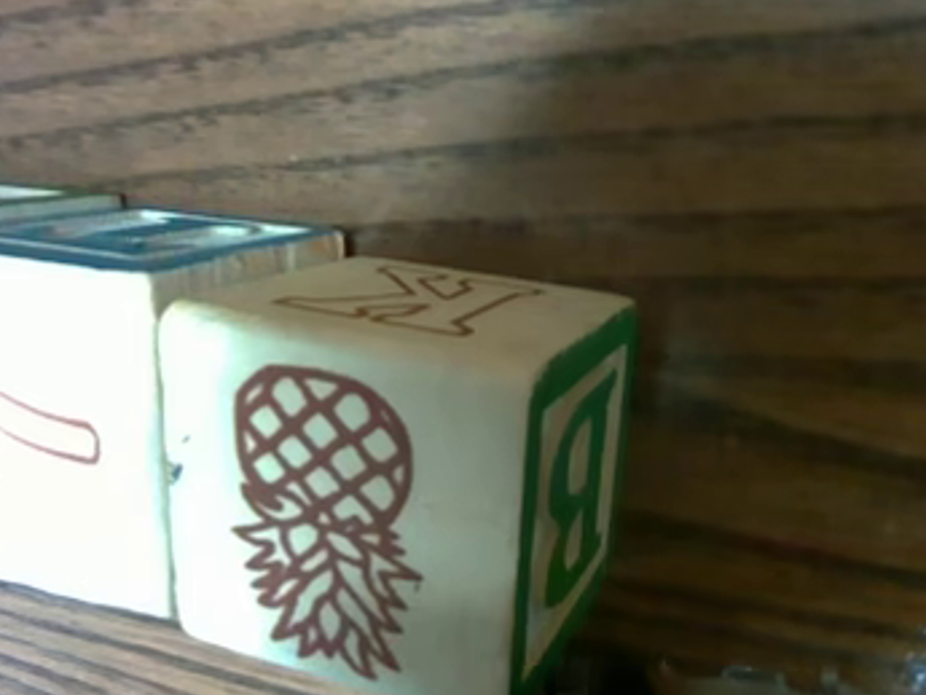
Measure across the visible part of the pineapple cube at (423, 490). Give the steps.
Physical size ≈ 3.9 cm
Opposite edges: (166, 454), (612, 518)
Size in pixels = sqrt((612 - 166)^2 + (518 - 454)^2) = 451 px
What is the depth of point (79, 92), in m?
0.10
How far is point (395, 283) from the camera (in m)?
0.08
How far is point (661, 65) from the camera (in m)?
0.08
